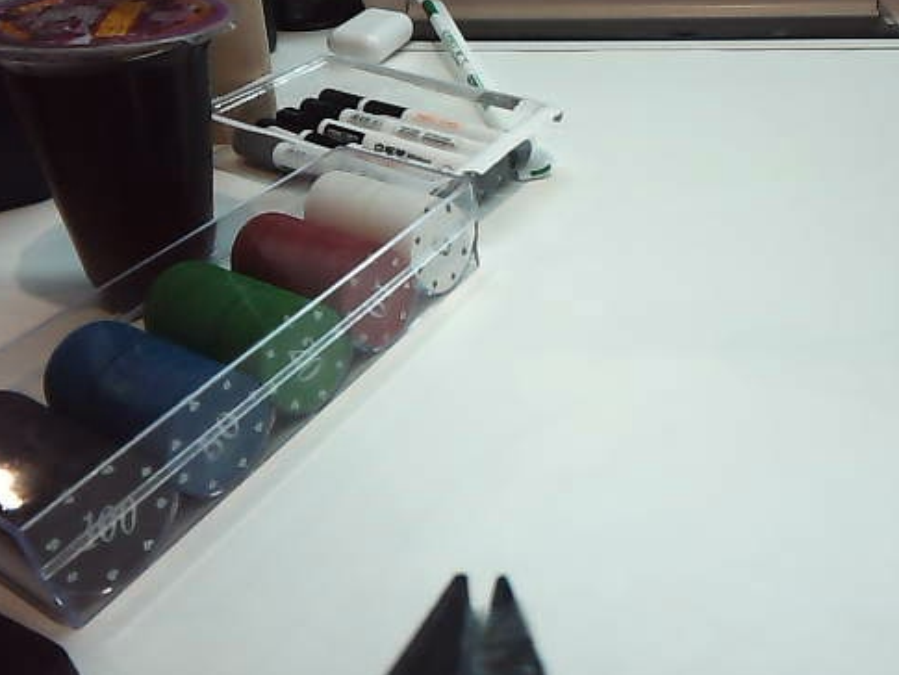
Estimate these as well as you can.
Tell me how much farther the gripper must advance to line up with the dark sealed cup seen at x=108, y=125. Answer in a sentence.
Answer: The fingertips would come level with the dark sealed cup seen at x=108, y=125 after a forward move of 21.9 cm.
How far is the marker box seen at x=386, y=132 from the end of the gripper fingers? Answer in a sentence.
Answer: The distance from the fingertips to the marker box seen at x=386, y=132 is 37.4 cm.
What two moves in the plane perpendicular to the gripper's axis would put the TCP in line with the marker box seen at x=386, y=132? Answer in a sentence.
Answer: It's 8.5 cm to the left and 7.0 cm down in the gripper's frame.
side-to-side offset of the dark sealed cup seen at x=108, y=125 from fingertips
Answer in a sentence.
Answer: Relative to the jaws, the side-to-side position of the dark sealed cup seen at x=108, y=125 is 15.1 cm to the left.
